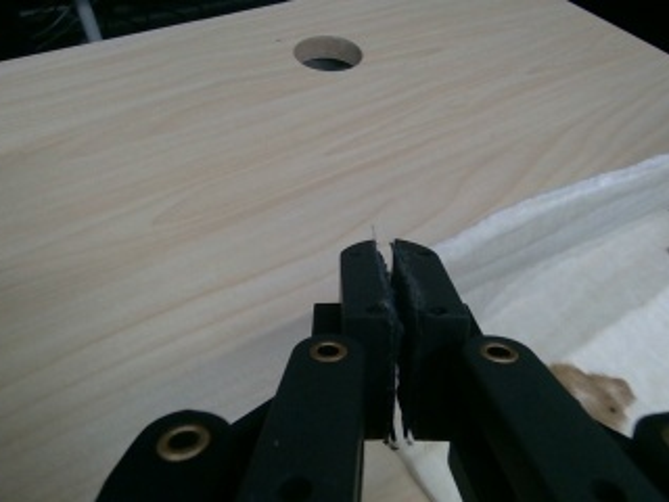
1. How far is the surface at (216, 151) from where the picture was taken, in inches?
10.1 inches
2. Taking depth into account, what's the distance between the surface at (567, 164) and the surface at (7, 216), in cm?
30.4 centimeters
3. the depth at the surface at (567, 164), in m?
0.267 meters
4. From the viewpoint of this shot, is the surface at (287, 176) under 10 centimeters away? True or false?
false
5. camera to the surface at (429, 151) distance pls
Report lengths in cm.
26.7 centimeters
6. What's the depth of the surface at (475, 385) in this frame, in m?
0.066 meters
